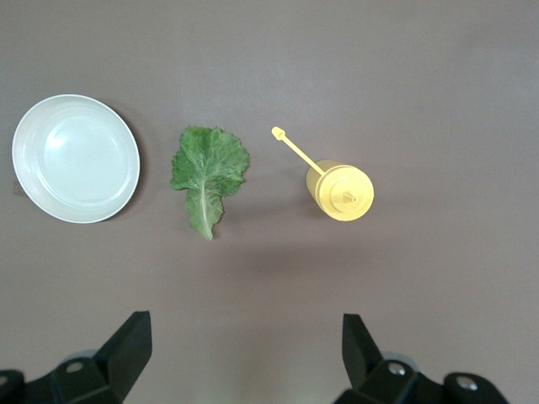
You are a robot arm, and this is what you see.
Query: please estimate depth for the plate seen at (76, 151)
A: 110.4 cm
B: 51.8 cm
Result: B: 51.8 cm
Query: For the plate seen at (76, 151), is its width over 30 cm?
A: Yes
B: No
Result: B: No
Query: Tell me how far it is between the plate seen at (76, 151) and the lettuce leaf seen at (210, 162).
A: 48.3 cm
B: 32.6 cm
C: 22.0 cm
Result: C: 22.0 cm
